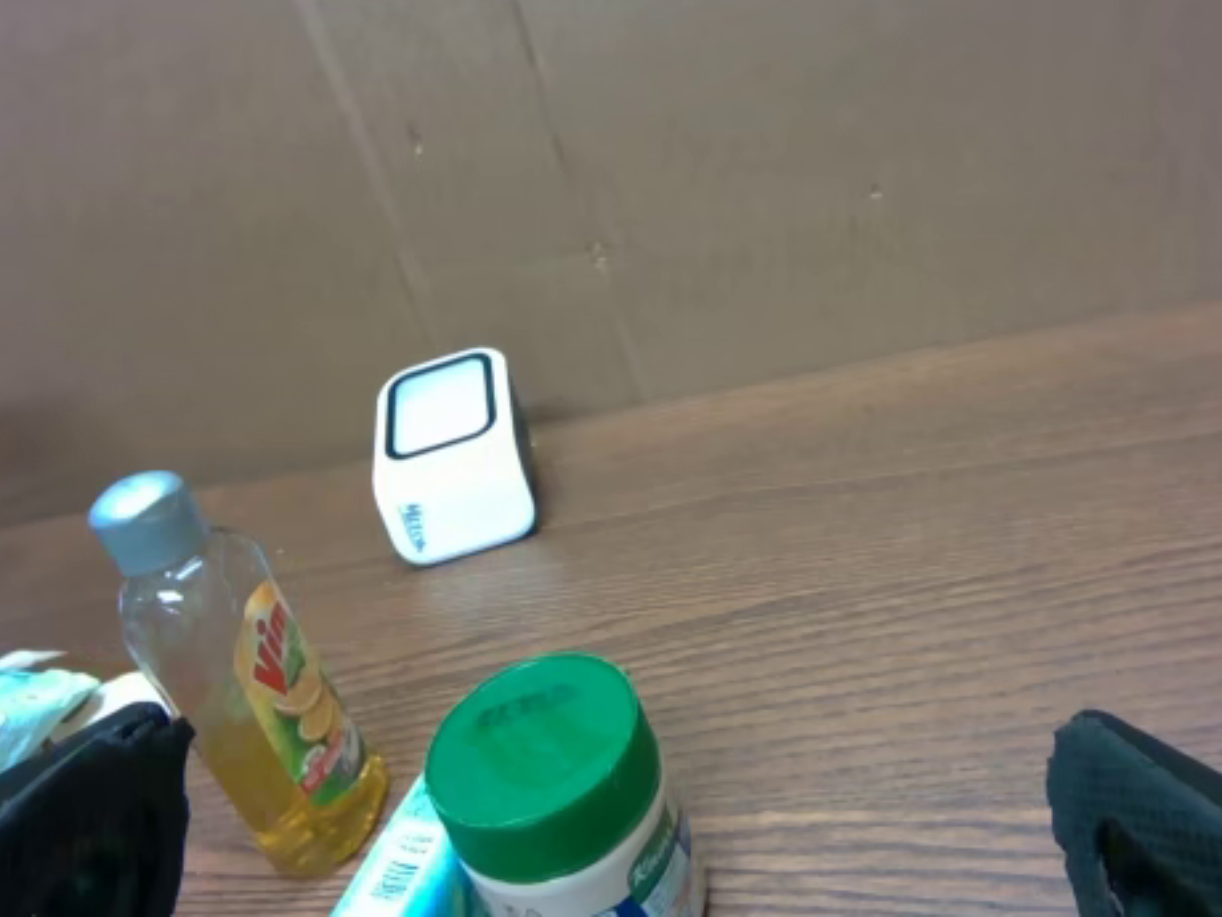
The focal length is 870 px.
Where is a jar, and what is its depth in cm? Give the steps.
Pixel: (561, 814)
Edges: (455, 852), (662, 768)
Size in the image = sqrt((662 - 455)^2 + (852 - 768)^2) = 223 px
True size: about 6.1 cm
Depth = focal length * true size / size in the image = 870 * 6.1 / 223 = 23.8 cm
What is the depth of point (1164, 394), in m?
0.47
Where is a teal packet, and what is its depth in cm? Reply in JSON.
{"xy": [415, 849], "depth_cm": 26.8}
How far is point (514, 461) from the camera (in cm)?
50.8
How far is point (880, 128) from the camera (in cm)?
54.4
